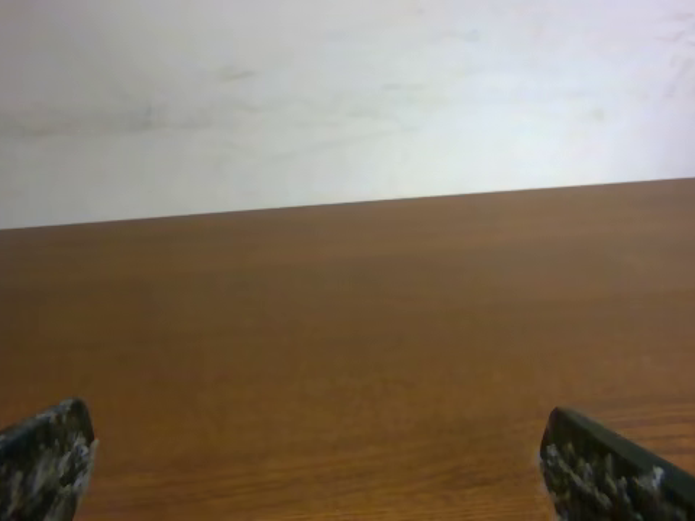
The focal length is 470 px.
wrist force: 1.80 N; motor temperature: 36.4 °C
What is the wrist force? 1.80 N
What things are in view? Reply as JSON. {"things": ["brown wood-grain surface", "whitish wall", "left gripper finger", "right gripper finger"]}
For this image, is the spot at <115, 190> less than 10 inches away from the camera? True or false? false
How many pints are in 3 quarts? 6 pints
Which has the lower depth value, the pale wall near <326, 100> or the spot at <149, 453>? the spot at <149, 453>
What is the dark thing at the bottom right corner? It looks like one of the gripper's own fingers, dark with a mottled, worn-looking surface.
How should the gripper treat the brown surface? Approach it slowly and avoid pressing or dragging the fingertips, so it doesn't get scratched.
